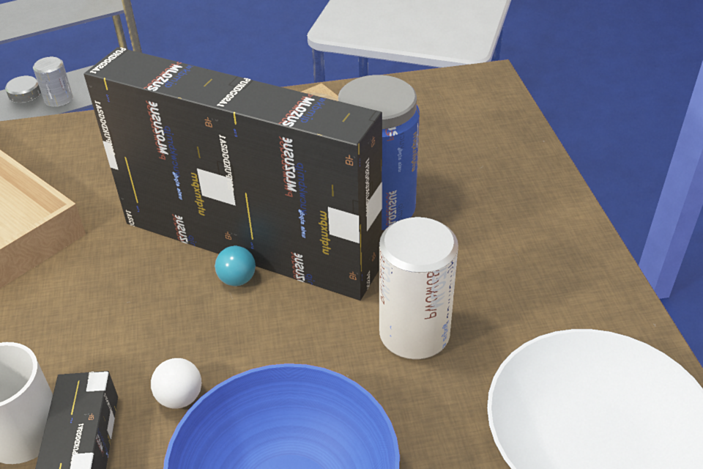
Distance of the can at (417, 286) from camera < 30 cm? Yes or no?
No.
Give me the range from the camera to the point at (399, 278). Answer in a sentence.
From the viewpoint of this photo, the point at (399, 278) is 67.1 cm away.
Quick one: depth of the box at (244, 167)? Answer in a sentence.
The distance from the camera to the box at (244, 167) is 74.2 cm.
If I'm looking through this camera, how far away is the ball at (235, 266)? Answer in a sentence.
Looking through the camera, the ball at (235, 266) is about 78.7 cm away.
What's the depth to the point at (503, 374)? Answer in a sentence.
The camera is separated from the point at (503, 374) by 68.4 cm.
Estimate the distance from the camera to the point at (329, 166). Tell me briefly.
The depth at the point at (329, 166) is 69.4 cm.
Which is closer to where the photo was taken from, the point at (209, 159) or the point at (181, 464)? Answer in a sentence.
Weighing the point at (209, 159) against the point at (181, 464) for camera distance, the nearer is the point at (181, 464).
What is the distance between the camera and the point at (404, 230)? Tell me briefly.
The point at (404, 230) sits 68.9 cm from the camera.
